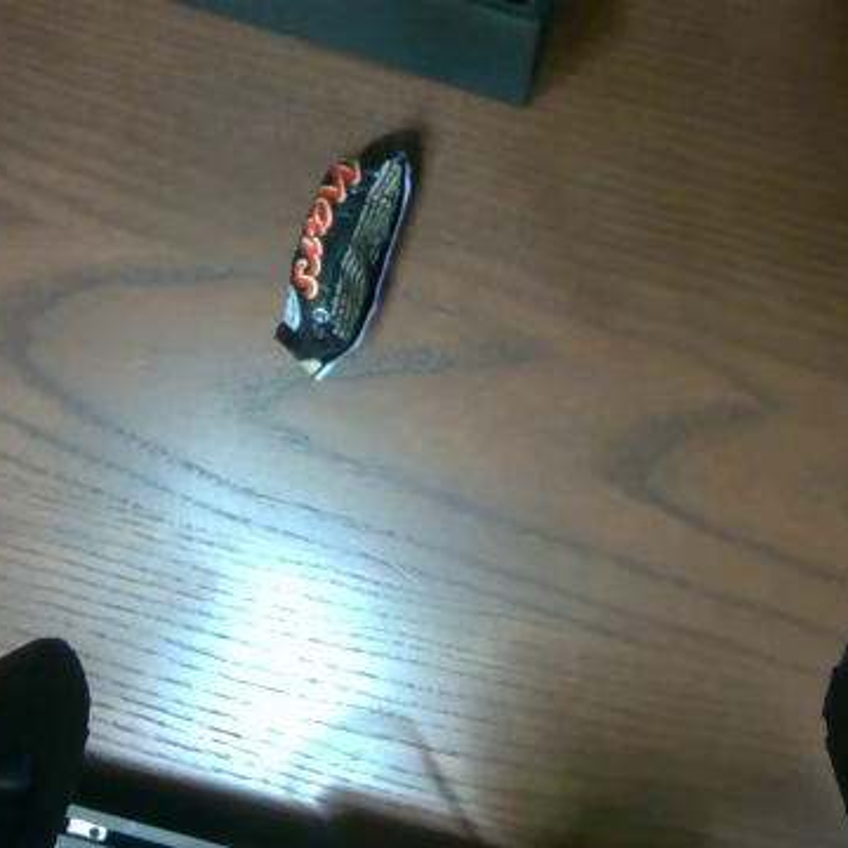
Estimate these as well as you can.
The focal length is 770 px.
left/right distance from the fingertips to the dark chocolate bar
A rough figure will do. Reply in plain English. From here, 35 millimetres to the left.
From the fingertips, how far forward (along the gripper axis) is the dark chocolate bar? A rough figure will do. Reply in plain English. Estimated 178 millimetres.
What is the vertical displacement of the dark chocolate bar from the gripper axis in the gripper frame? A rough figure will do. Reply in plain English. The dark chocolate bar is 19 millimetres up.
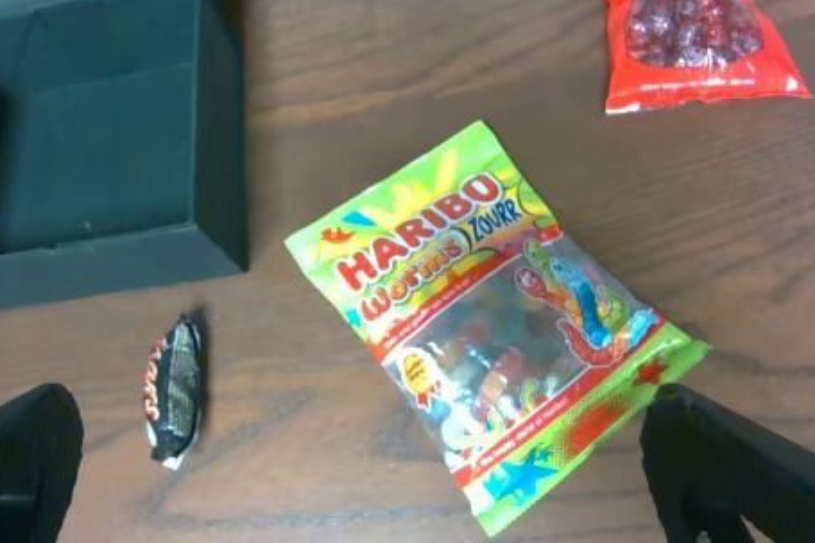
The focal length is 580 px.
left/right distance from the fingertips to the gummy bag at <525, 353>
A rough figure will do. Reply in plain English. From here, 83 millimetres to the right.
From the fingertips, how far forward (along the gripper axis) is the gummy bag at <525, 353>? A rough figure will do. Reply in plain English. Estimated 167 millimetres.
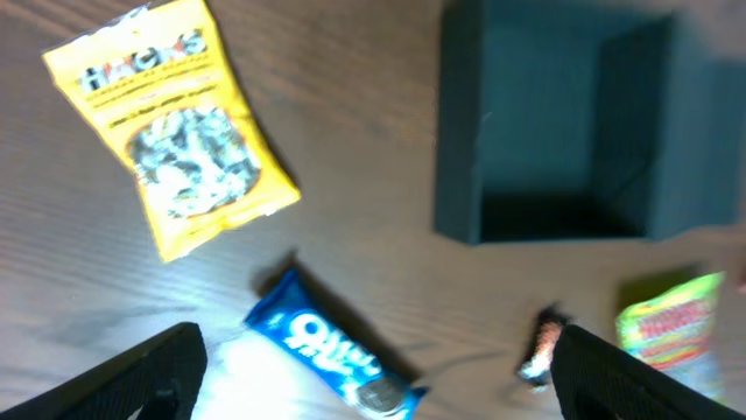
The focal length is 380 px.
left/right distance from the fingertips to the yellow snack packet at <141, 71>
A rough figure will do. Reply in plain English. From here, 164 millimetres to the left.
From the fingertips, how far forward (along the gripper axis) is the yellow snack packet at <141, 71>? A rough figure will do. Reply in plain English. Estimated 208 millimetres.
